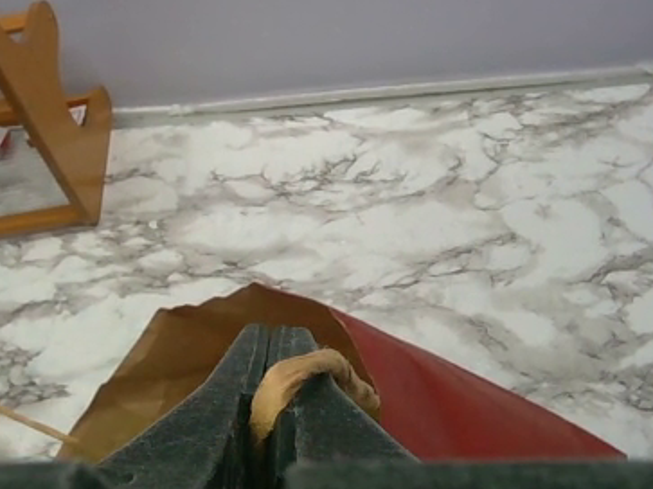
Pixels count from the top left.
The surface at column 101, row 26 has a depth from the camera of 73 centimetres.
The photo places the surface at column 180, row 189 at a depth of 72 centimetres.
From the viewpoint of this photo, the surface at column 216, row 123 is 77 centimetres away.
The depth of the surface at column 452, row 117 is 73 centimetres.
The camera sees the surface at column 2, row 248 at a depth of 70 centimetres.
Measured from the camera, the surface at column 367, row 270 is 62 centimetres away.
Seen from the camera, the surface at column 349, row 437 lies at a depth of 9 centimetres.
